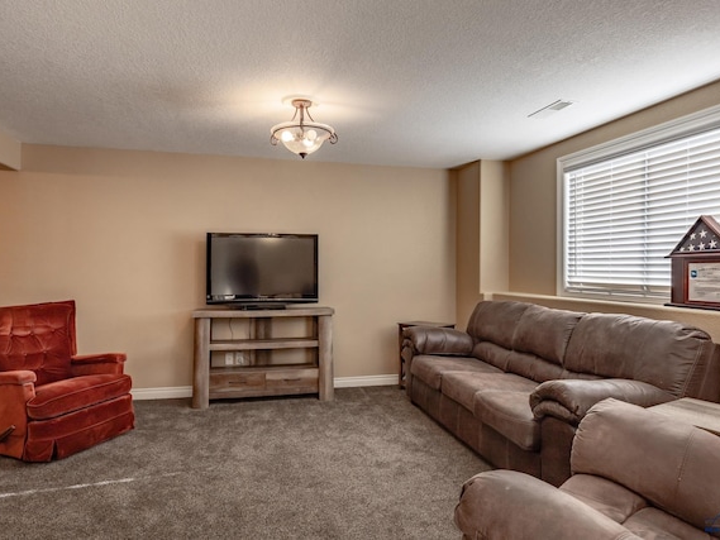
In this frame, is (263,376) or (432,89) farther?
(263,376)

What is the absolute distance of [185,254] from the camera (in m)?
4.54

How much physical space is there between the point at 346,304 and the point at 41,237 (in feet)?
10.1

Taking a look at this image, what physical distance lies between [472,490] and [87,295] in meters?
4.25

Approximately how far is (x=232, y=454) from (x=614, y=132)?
3787 millimetres

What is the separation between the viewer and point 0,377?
9.66ft

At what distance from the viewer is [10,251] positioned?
414 centimetres

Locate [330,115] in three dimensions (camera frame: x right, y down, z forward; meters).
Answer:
(-0.23, -1.20, 3.46)

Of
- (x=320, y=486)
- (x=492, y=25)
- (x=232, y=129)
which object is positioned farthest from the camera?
(x=232, y=129)

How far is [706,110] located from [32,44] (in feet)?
13.0

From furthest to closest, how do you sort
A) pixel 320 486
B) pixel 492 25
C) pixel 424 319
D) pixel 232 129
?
pixel 424 319, pixel 232 129, pixel 320 486, pixel 492 25

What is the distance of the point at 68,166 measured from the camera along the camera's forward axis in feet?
14.1

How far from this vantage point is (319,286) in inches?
192

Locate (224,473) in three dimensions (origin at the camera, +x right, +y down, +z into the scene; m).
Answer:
(-0.85, 1.28, 2.79)

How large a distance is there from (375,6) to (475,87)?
3.74ft

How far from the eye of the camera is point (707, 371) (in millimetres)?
2495

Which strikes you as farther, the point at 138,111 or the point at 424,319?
the point at 424,319

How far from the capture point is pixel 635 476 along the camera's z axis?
4.97ft

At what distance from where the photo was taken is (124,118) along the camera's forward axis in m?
3.48

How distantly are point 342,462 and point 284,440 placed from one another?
23.4 inches

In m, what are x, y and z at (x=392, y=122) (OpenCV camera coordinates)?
(0.26, -1.19, 3.60)

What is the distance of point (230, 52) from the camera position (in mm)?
2429

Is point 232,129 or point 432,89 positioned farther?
point 232,129
